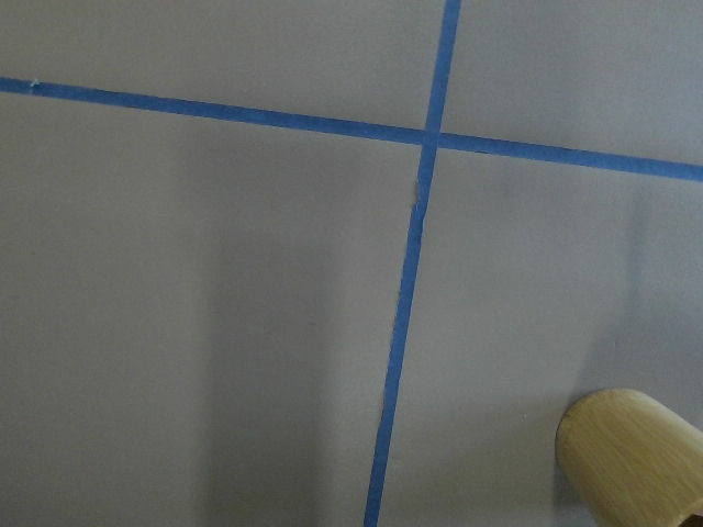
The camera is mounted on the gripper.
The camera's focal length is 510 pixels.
Prompt: For this image, determine the depth of the spot at [337, 342]. Measure in centimeters. No need to be exact. Just the number.
Response: 36

Prompt: The spot at [515, 99] closer than 20 cm to the lens?
Response: No

Prompt: Checking: how far is the spot at [314, 346] from my camera right now, in centimeters? No need to be exact. Just the number.
Response: 36

